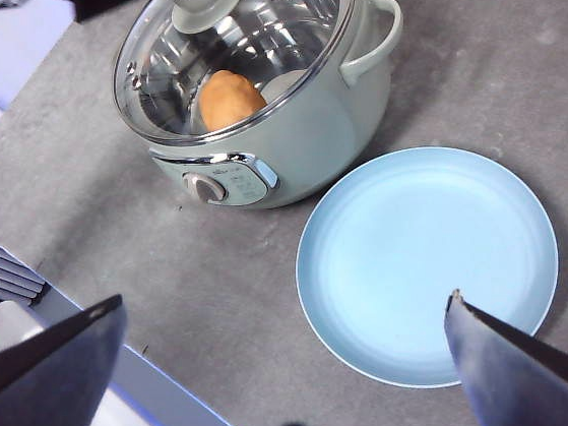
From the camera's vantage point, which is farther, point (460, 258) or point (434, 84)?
point (434, 84)

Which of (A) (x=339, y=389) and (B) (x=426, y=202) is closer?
(A) (x=339, y=389)

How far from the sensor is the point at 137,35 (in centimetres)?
47.9

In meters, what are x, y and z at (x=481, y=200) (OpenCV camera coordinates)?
(0.165, -0.010, 0.383)

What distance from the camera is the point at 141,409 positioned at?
1.539 feet

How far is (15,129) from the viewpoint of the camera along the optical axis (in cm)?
77.1

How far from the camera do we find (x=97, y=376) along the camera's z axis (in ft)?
0.368

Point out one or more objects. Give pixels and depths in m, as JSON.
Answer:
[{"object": "plate", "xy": [427, 262], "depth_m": 0.381}, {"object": "steamer", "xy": [300, 140], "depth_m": 0.378}, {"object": "orange-brown potato", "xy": [231, 98], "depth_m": 0.413}, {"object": "lid", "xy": [260, 38], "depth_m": 0.517}]

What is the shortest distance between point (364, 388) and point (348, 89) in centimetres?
24.1

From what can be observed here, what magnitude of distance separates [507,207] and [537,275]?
0.059 metres

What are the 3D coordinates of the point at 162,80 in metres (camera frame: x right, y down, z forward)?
(-0.127, -0.138, 0.483)

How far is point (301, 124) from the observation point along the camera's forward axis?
36.8 cm

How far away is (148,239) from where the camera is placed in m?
0.532

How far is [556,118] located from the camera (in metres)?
0.394

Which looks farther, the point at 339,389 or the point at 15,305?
the point at 15,305

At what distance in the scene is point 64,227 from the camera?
60.6 centimetres

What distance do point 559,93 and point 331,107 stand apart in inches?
8.09

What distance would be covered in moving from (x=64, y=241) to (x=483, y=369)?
22.99 inches
